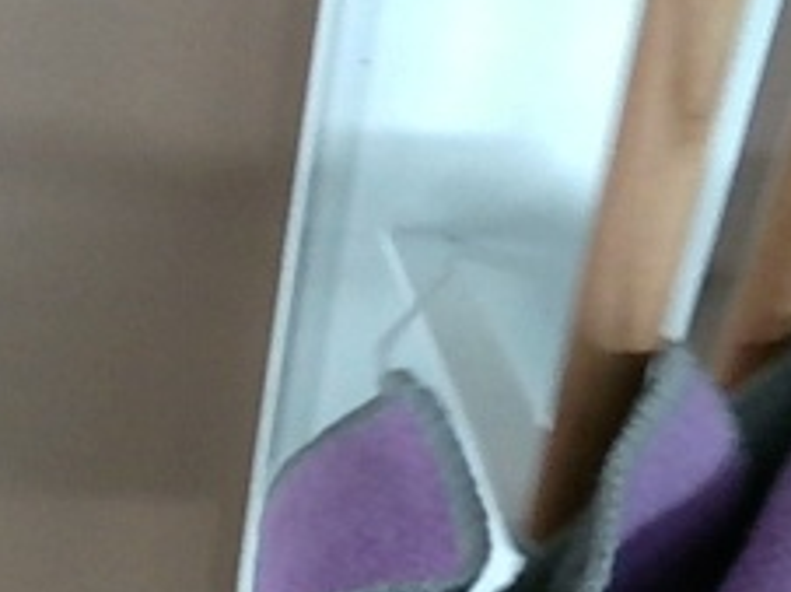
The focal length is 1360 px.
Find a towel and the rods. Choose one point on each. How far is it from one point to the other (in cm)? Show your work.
Towel: at (726, 583), depth ~ 21.1 cm
Rods: at (680, 162), depth ~ 19.8 cm
Offset in the image plane ~ 6.5 cm
Depth offset = 21.1 - 19.8 = 1.3 cm
Total distance = sqrt(offset in the image plane**2 + depth offset**2) = sqrt(6.5**2 + 1.3**2) = 6.6 cm
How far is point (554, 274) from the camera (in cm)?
34.7
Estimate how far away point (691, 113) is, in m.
0.195
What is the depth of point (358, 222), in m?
0.334
